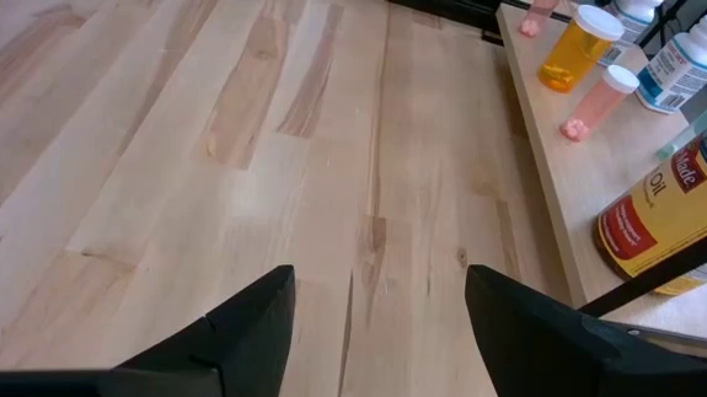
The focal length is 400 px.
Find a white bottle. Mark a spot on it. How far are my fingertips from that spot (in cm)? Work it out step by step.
Where the fingertips would meet: pixel (394, 286), depth ≈ 10.9 cm
White bottle: pixel (687, 63), depth ≈ 37.5 cm
Forward = object depth − fingertip depth = 37.5 − 10.9 = 26.6 cm
Right of the fingertips ≈ 30.4 cm
Down from the fingertips ≈ -16.5 cm
Distance = √(forward² + right² + down²) = √(26.6² + 30.4² + (-16.5)²) = 43.6 cm
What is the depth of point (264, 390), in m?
0.08
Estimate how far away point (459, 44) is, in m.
0.49
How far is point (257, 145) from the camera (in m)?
0.32
